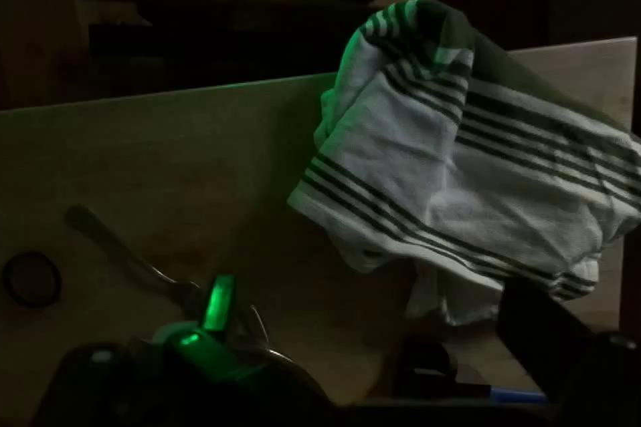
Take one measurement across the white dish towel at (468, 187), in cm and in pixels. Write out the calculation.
Real size: about 32.2 cm
Edge pixels: (329, 90), (597, 277)
Apparent size = sqrt((597 - 329)^2 + (277 - 90)^2) = 327 px
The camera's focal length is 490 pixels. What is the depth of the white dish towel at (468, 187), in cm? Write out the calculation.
Depth = focal length * real size / apparent size = 490 * 32.2 / 327 = 48.3 cm
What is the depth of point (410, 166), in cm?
44.1
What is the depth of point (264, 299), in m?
0.53
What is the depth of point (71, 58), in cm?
129.1
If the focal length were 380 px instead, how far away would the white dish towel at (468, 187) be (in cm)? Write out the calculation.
Depth = focal length * real size / apparent size = 380 * 32.2 / 327 = 37.4 cm
